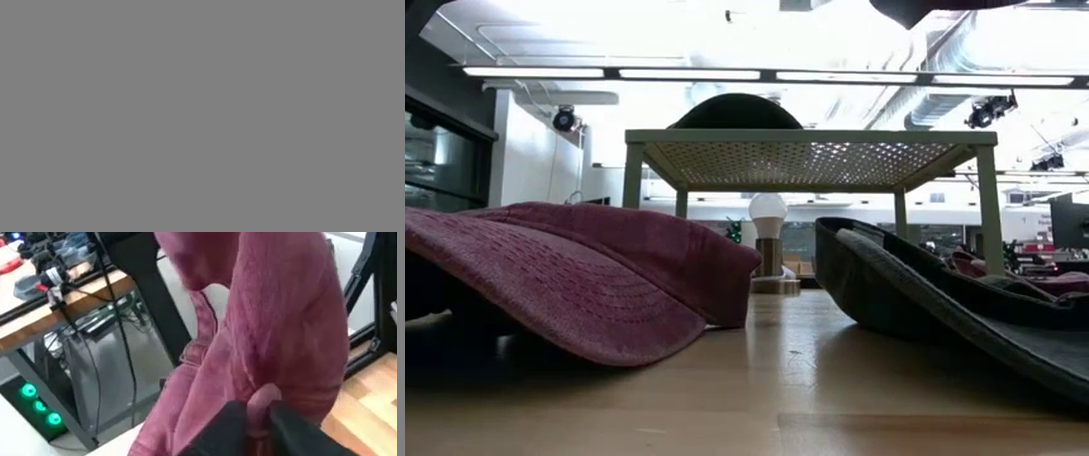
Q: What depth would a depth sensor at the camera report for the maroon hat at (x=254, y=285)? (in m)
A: 0.112 m
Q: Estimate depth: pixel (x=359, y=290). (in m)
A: 0.570 m
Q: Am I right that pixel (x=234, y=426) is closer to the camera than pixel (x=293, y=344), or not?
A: yes
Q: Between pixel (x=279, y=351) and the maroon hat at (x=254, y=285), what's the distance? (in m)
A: 0.022 m
